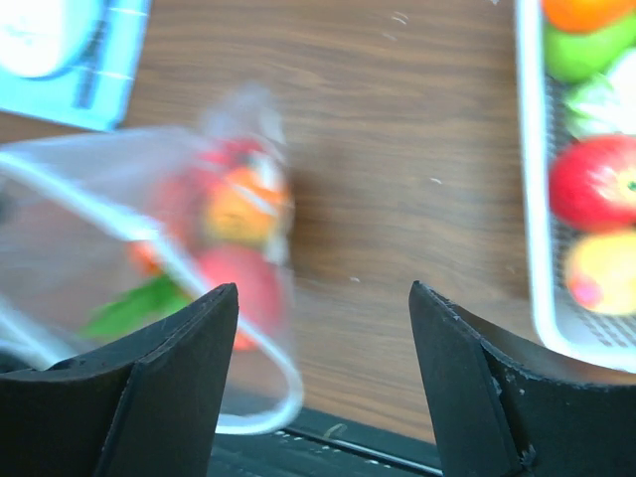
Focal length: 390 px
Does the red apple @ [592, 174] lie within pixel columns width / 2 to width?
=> yes
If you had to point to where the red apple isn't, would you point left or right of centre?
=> left
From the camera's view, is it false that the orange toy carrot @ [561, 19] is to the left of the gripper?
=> yes
